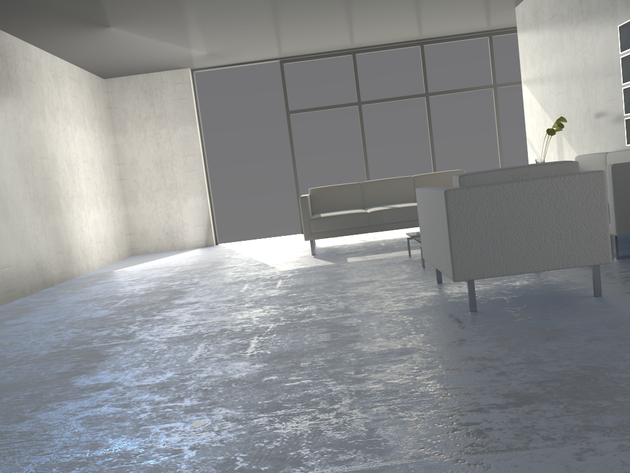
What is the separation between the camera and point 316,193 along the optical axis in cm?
593

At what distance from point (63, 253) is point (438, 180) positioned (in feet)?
13.5

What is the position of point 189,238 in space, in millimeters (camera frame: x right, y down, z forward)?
(-1798, 22, 7795)

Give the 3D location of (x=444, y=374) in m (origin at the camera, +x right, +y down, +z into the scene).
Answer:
(0.44, 0.47, 1.86)

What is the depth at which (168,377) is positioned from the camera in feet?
7.21

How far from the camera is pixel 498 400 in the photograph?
1606 mm

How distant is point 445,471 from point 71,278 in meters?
5.53

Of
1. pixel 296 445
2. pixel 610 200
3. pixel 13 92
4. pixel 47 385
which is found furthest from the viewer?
pixel 13 92

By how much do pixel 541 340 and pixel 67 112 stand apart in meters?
5.96

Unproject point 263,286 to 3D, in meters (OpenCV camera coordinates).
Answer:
(-0.38, 0.37, 4.00)

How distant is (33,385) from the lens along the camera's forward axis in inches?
91.3

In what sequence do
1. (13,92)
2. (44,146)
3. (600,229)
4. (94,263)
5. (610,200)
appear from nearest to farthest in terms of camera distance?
(600,229), (610,200), (13,92), (44,146), (94,263)

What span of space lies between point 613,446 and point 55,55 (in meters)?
6.61

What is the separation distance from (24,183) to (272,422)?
459 centimetres

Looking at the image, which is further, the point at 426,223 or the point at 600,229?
the point at 426,223

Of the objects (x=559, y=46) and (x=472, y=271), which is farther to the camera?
(x=559, y=46)

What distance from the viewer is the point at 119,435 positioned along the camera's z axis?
1693 mm

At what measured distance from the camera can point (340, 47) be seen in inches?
295

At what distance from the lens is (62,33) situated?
5475 millimetres

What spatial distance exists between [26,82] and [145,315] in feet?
11.2

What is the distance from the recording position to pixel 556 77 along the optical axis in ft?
18.8

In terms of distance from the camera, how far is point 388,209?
5343mm
